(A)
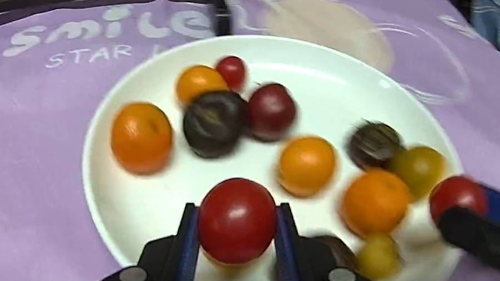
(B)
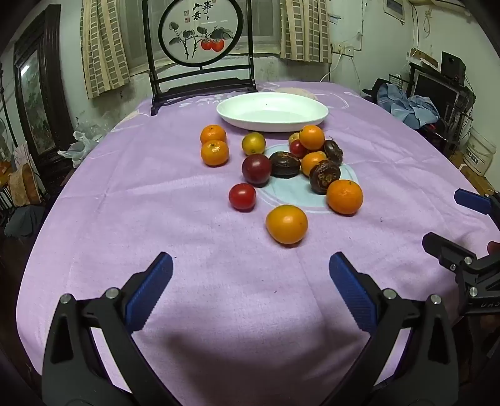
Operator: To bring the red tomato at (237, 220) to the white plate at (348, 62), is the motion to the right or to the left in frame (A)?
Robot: right
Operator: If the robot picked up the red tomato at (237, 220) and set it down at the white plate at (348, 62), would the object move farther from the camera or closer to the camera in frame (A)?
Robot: farther
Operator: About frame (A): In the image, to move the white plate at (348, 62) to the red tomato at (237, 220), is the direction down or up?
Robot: down
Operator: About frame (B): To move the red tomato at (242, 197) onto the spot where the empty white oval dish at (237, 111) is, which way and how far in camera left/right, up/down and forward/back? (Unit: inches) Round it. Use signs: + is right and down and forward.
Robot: [-1, -9, 9]
